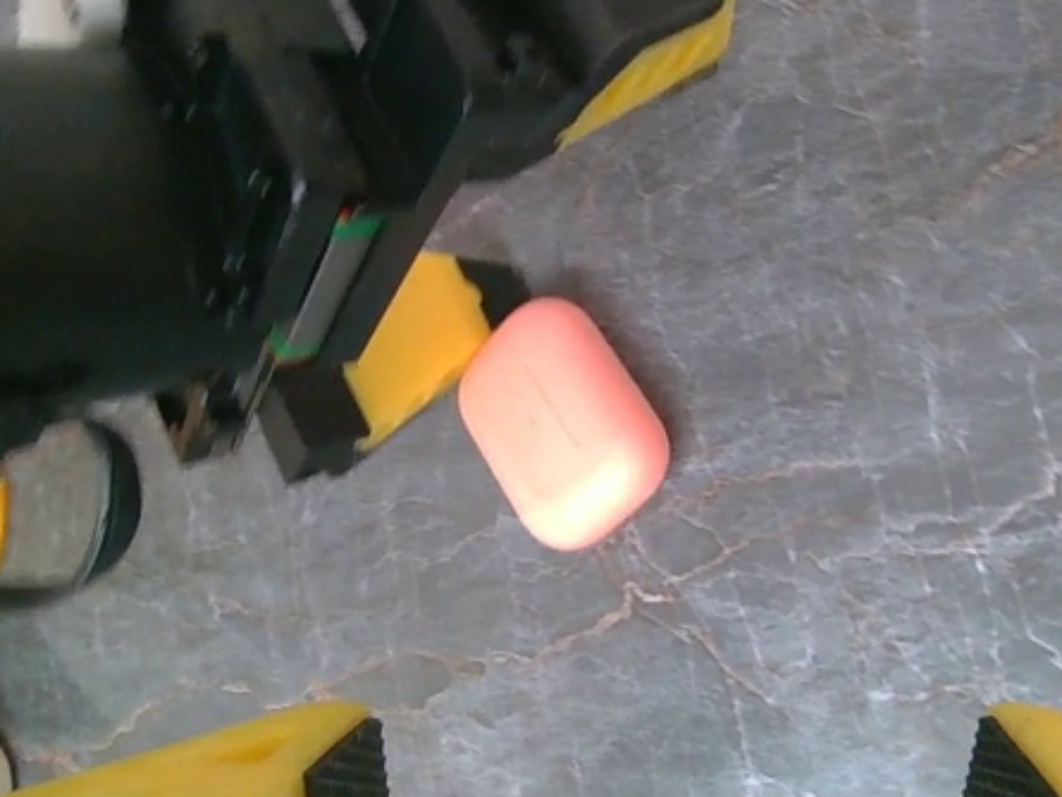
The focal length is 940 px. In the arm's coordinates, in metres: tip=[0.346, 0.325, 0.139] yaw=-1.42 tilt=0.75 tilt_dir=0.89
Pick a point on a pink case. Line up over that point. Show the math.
Pink case: pixel (564, 421)
Where the gripper would land: (979, 599)
Offset right in the picture ≈ -0.090 m
Offset up in the picture ≈ 0.039 m
Picture right, in the arm's axes = (cos(yaw), sin(yaw)) = (cos(-1.42), sin(-1.42)) = (0.150, -0.989)
Picture up, in the arm's axes = (-sin(yaw), cos(yaw)) = (0.989, 0.150)
Move = offset right × picture right + offset up × picture up = -0.090 × (0.150, -0.989) + 0.039 × (0.989, 0.150) = (0.025, 0.095) m
Goal = tip + move = (0.346, 0.325) + (0.025, 0.095) = (0.371, 0.420) m
Distance to move = √(0.025² + 0.095²) = 0.098 m
Already lined up (within 0.02 m)? 0.098 ≥ 0.02, so no
